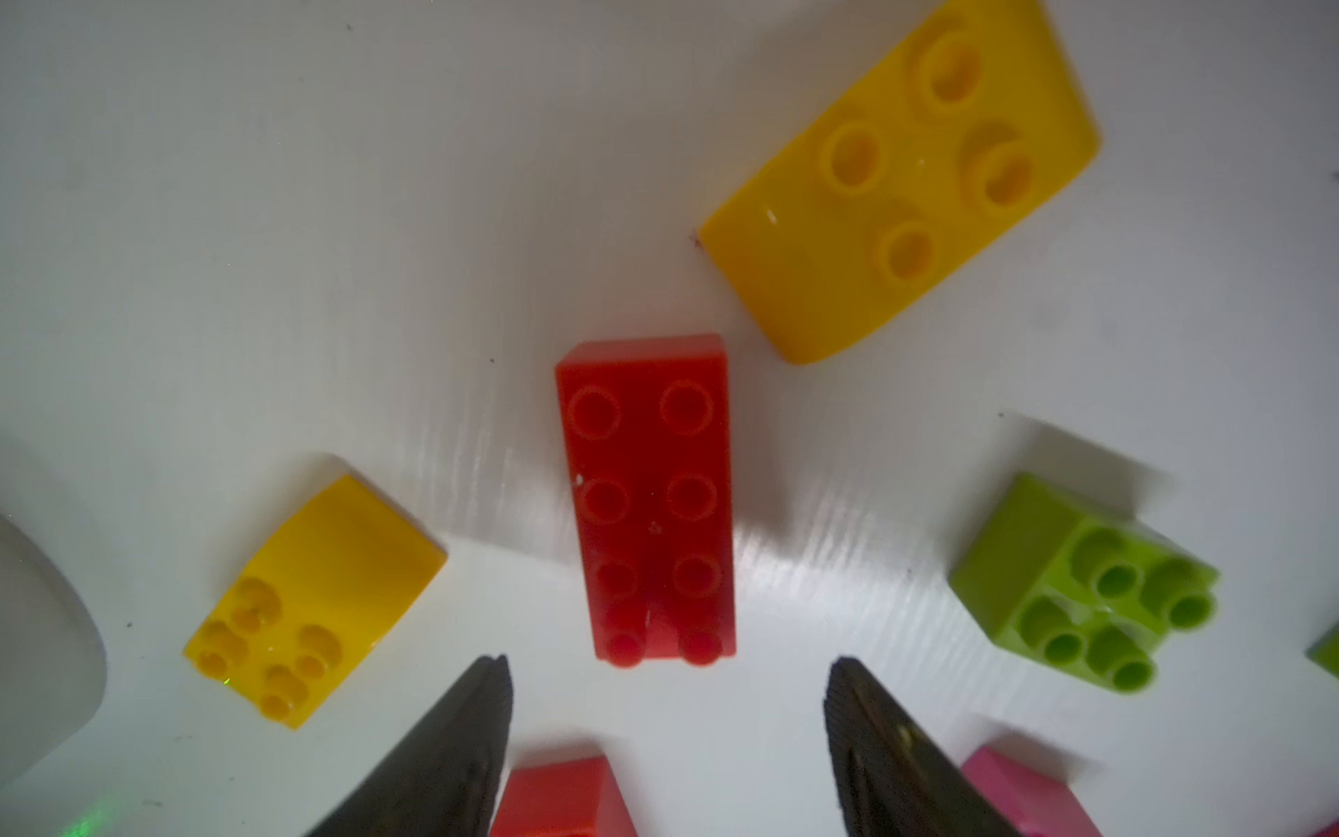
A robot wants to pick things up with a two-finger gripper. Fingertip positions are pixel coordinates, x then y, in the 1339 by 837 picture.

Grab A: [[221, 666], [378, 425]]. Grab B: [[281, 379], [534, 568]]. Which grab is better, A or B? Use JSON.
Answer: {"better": "A", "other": "misses"}

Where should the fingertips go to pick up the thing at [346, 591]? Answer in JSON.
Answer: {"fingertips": [[236, 520], [419, 658]]}

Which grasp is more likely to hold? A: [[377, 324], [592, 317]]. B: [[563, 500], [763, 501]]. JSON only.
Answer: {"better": "B", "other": "finger_hits_object"}

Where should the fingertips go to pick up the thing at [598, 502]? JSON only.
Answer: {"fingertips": [[545, 490], [779, 478]]}

